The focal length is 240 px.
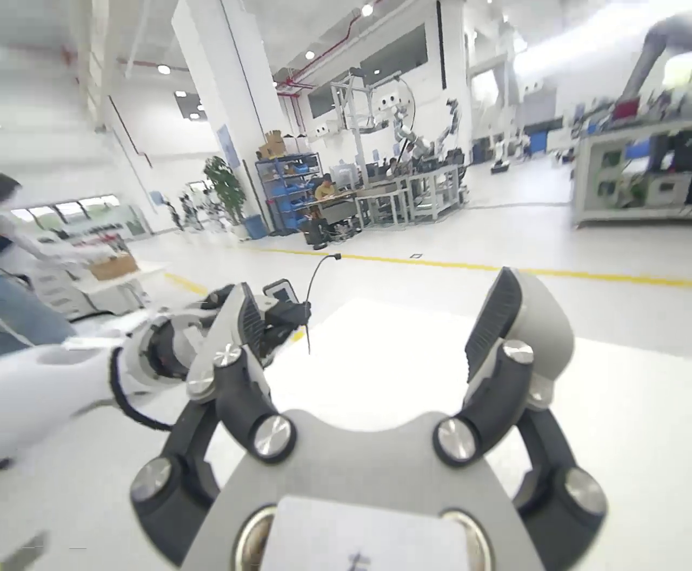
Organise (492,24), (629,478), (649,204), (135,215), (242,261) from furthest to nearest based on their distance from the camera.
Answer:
(135,215)
(492,24)
(242,261)
(649,204)
(629,478)

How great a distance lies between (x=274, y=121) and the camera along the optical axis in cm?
441.5

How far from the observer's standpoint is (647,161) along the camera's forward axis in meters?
2.375

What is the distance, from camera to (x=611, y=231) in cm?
241.3

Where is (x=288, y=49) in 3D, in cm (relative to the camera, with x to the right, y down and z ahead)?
(-173.9, -486.6, 538.5)

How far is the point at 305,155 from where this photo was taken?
4.678m

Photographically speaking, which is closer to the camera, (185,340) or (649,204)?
(185,340)

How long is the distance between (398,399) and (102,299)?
3.290m

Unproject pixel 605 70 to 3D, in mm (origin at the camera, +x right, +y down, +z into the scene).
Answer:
(4375, -3598, 4385)

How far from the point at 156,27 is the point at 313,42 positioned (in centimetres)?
293.9

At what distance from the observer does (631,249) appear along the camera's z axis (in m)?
2.043

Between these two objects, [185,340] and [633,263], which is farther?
[633,263]

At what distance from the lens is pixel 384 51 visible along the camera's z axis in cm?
556.0

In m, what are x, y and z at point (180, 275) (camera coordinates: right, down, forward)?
(-2.882, 0.129, 3.715)

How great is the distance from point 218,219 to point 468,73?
644.6 centimetres

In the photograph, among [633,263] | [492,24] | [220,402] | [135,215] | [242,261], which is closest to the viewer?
[220,402]

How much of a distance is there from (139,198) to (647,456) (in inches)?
318.37

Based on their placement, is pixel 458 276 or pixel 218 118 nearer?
pixel 458 276

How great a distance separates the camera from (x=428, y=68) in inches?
210.76

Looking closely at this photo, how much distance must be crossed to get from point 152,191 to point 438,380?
7706 mm

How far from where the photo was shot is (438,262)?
2585 mm

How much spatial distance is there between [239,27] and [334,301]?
15.568 feet

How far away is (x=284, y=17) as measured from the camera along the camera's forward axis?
4.681m
